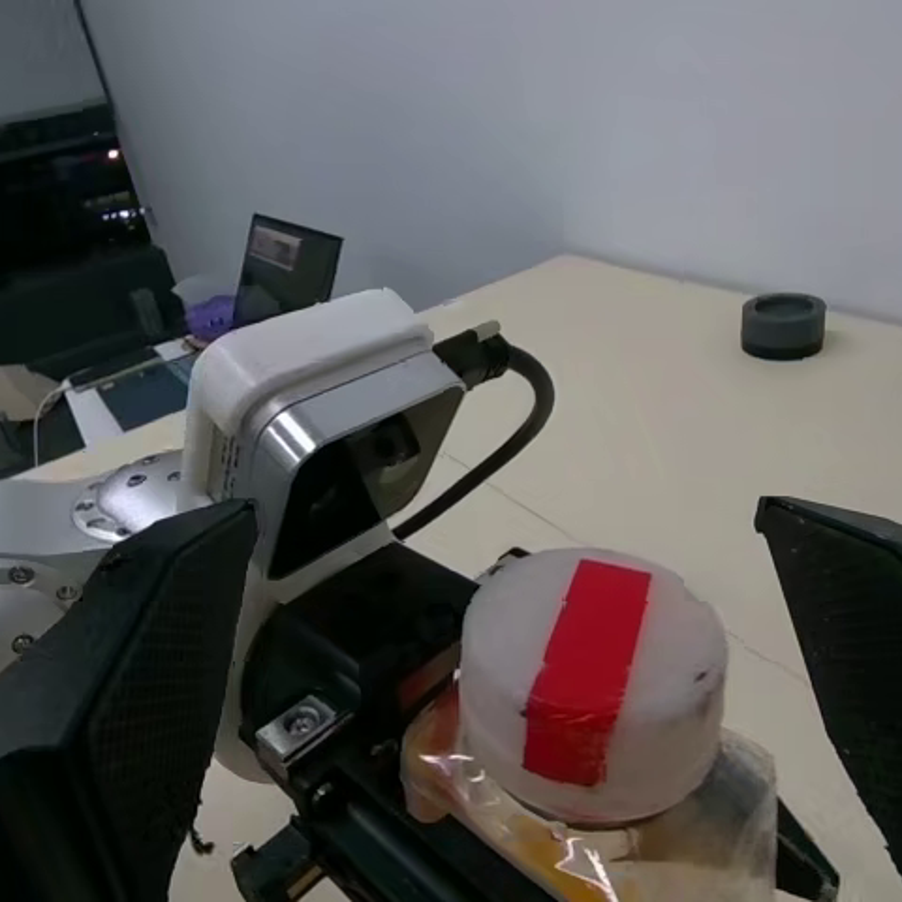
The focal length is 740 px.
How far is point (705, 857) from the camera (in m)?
0.10
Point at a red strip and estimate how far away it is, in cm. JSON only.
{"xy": [579, 686], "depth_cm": 9.2}
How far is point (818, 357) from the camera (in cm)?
57.2
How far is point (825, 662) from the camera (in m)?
0.09
